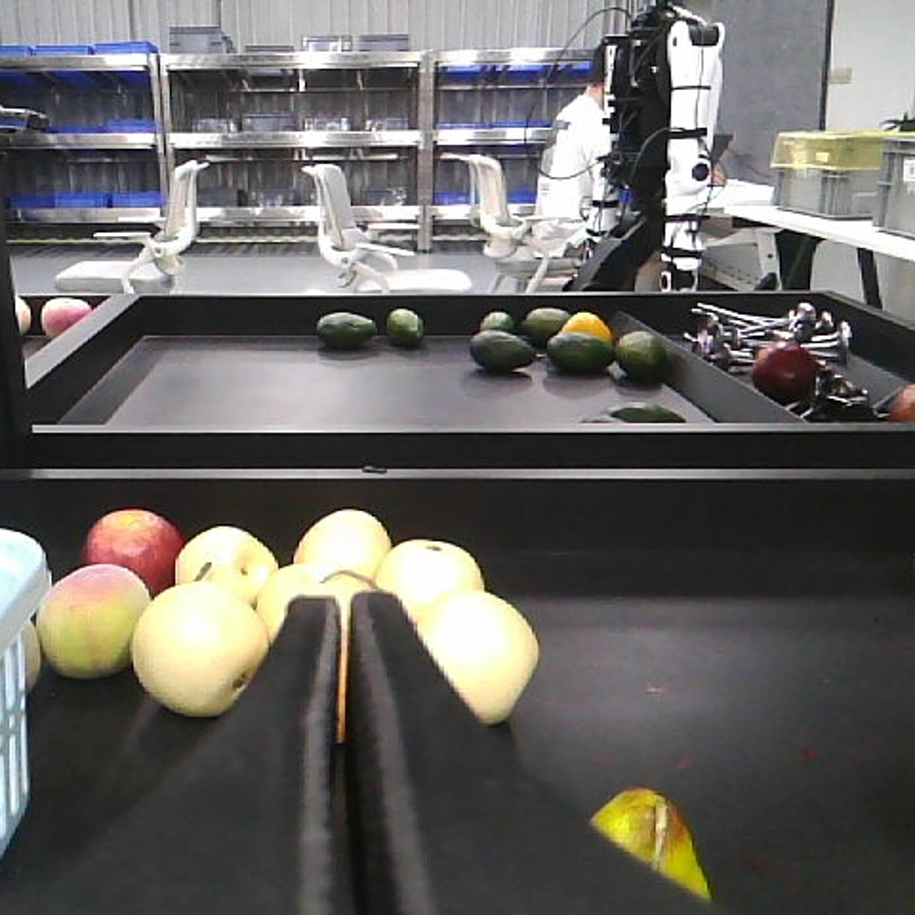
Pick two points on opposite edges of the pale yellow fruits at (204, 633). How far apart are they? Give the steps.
Real size ≈ 7.8 cm
Endpoints: (158, 701), (232, 594)
Size in the image = √((232 - 158)² + (701 - 594)²) = 130 px
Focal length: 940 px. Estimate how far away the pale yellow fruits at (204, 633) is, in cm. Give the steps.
Distance = focal length × real size / size in the image = 940 × 7.8 / 130 = 56.4 cm
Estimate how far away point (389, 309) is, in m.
1.599
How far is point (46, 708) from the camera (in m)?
0.619
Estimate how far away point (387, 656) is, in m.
0.098
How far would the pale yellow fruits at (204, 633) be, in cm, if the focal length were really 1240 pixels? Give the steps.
Distance = focal length × real size / size in the image = 1240 × 7.8 / 130 = 74.4 cm
